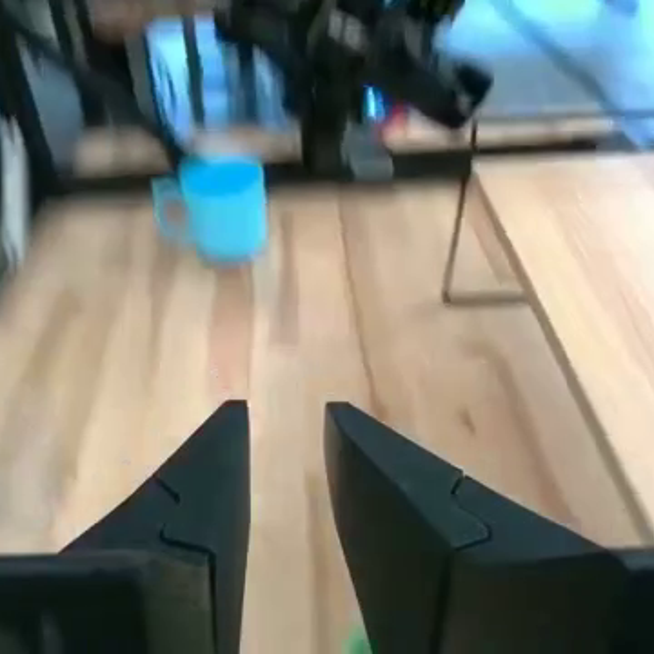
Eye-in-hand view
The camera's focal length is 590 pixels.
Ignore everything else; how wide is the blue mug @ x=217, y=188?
11 cm

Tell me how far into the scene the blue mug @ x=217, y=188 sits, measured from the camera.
62 cm

